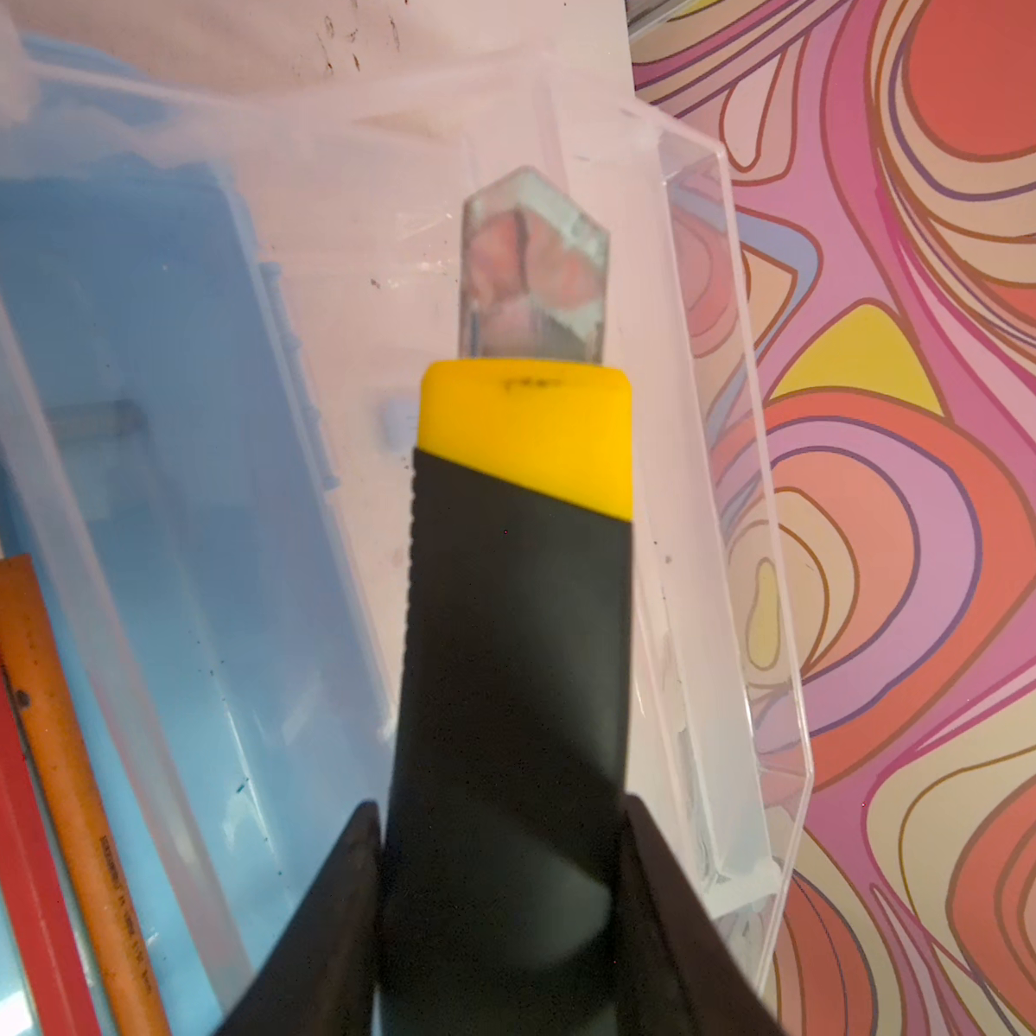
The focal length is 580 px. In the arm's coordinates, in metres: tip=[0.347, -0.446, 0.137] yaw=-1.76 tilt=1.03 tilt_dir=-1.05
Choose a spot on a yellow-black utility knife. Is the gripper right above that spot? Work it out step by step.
Yellow-black utility knife: at (517, 627)
Where the gripper would land: (155, 735)
Offset right in the picture ≈ -0.015 m (measured parallel to the ground, though from here the point appears right of the landing spot)
Offset up in the picture ≈ 0.034 m
Picture right, in the arm's axes = (cos(yaw), sin(yaw)) = (cos(-1.76), sin(-1.76)) = (-0.188, -0.982)
Picture up, in the arm's axes = (-sin(yaw), cos(yaw)) = (0.982, -0.188)
Move = offset right × picture right + offset up × picture up = -0.015 × (-0.188, -0.982) + 0.034 × (0.982, -0.188) = (0.036, 0.008) m
Goal = tip + move = (0.347, -0.446) + (0.036, 0.008) = (0.383, -0.438) m
Length of the move = √(0.036² + 0.008²) = 0.037 m
Lined up (within 0.02 m)? 0.037 ≥ 0.02, so no
